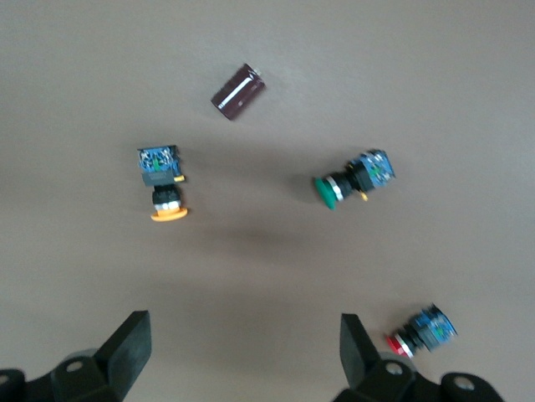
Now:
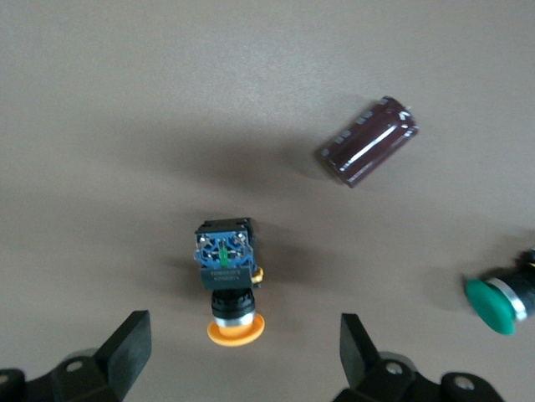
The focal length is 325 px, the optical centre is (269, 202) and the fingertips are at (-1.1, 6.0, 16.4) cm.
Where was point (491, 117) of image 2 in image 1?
[311, 76]
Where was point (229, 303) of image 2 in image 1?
[161, 193]
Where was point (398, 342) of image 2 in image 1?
[279, 227]
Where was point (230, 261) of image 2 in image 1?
[160, 167]
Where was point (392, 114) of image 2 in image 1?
[245, 73]
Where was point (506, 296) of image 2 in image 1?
[331, 185]
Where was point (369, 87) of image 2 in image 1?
[239, 59]
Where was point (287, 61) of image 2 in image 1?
[190, 45]
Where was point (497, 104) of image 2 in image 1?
[314, 67]
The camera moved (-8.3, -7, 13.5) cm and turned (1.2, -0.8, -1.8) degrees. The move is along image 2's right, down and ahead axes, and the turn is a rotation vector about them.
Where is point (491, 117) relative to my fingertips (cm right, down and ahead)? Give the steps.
Same point in image 1: (311, 76)
Lens distortion: small
Corrected for the turn = (311, 76) rotated by (-1.2, 0.8, 1.8) degrees = (319, 85)
Disparity in x = 319 - 491 = -172 px
Pixels from centre = 319 - 269 = 50 px
Depth = (focal length · move right - pixels from centre · move ahead) / disparity = (325 · (-8.3) - 50 · 13.5) / (-172) = (-2697.5 - 675) / (-172) = -3372.5 / (-172) = 19.6 cm
Right of the camera ≈ 13.5 cm
Down from the camera ≈ -5.2 cm
From the fingertips = (right, down, depth) - fingertips = (13.5, -5.2, 19.6) - (-1.1, 6.0, 16.4) = (14.6, -11.2, 3.2) cm
Between the fingers? no
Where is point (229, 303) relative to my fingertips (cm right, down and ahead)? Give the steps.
Same point in image 1: (161, 193)
Lens distortion: small
Corrected for the turn = (161, 193) rotated by (-1.2, 0.8, 1.8) degrees = (166, 197)
Disparity in y = 197 - 303 = -106 px
Pixels from centre = 197 - 202 = -5 px
Depth = (focal length · move down - pixels from centre · move ahead) / disparity = (325 · (-7) - (-5) · 13.5) / (-106) = (-2275 - (-67.5)) / (-106) = -2207.5 / (-106) = 20.8 cm
Right of the camera = (x - centre x) · depth / focal length = (229 - 269) · 20.8 / 325 = -2.6 cm
Down from the camera = (y - centre y) · depth / focal length = (303 - 202) · 20.8 / 325 = 6.5 cm
From the fingertips = (right, down, depth) - fingertips = (-2.6, 6.5, 20.8) - (-1.1, 6.0, 16.4) = (-1.5, 0.5, 4.4) cm
Between the fingers? no
